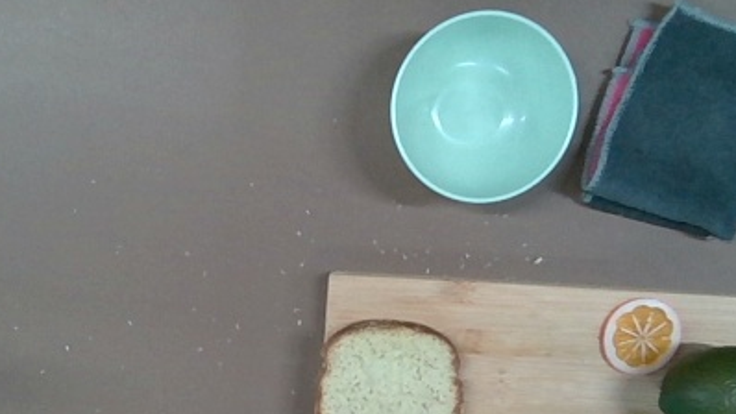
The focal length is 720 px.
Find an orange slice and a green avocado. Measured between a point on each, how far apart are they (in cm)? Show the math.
Orange slice: pixel (642, 329), depth ≈ 52.3 cm
Green avocado: pixel (729, 392), depth ≈ 47.5 cm
Offset across the image ≈ 5.5 cm
Depth offset = 52.3 - 47.5 = 4.8 cm
Distance = sqrt(offset across the image^2 + depth offset^2) = sqrt(5.5^2 + 4.8^2) = 7.3 cm
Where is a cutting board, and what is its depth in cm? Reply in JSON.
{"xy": [548, 403], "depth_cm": 54.1}
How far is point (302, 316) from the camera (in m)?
0.548
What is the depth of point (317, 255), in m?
0.537
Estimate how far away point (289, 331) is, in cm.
55.1
